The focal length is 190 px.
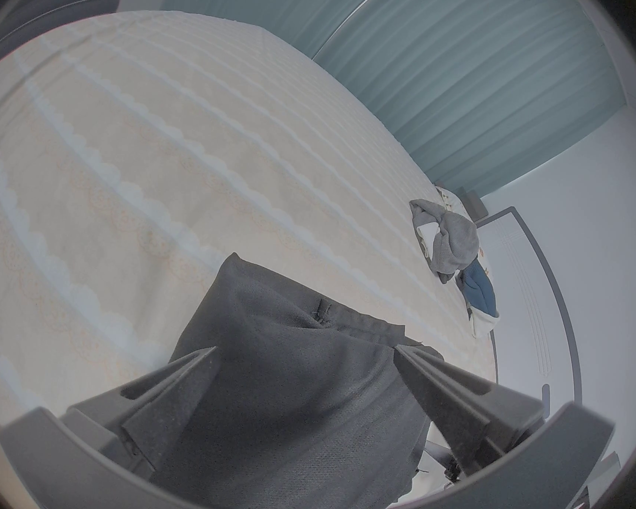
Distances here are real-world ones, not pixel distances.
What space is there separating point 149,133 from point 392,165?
0.638 metres

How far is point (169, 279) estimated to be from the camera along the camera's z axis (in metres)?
0.105

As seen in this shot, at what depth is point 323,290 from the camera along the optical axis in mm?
188

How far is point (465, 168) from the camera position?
1239mm

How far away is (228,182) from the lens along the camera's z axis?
0.538 ft

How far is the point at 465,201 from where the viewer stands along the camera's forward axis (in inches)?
53.81

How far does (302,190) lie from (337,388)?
209 millimetres

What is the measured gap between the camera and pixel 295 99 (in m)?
0.342

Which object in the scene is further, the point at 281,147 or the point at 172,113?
the point at 281,147

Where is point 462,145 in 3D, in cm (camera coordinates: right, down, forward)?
(107.2, -80.0, 110.8)

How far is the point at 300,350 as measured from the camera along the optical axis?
122 mm

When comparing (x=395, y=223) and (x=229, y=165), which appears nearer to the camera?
(x=229, y=165)

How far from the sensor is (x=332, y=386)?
0.124m

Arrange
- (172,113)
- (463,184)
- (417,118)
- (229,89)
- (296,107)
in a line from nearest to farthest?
(172,113), (229,89), (296,107), (417,118), (463,184)

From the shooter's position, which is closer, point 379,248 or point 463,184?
point 379,248

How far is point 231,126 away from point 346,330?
26.2 centimetres

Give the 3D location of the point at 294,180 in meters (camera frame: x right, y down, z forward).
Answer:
(-0.028, -0.091, 0.226)

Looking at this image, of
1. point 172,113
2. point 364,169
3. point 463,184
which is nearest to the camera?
point 172,113

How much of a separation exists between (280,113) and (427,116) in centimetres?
131.7

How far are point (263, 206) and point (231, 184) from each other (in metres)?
0.038

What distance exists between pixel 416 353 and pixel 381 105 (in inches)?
58.76

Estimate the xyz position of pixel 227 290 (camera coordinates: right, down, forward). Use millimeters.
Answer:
(-58, 24, 114)

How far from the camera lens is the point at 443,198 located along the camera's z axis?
1.104 meters
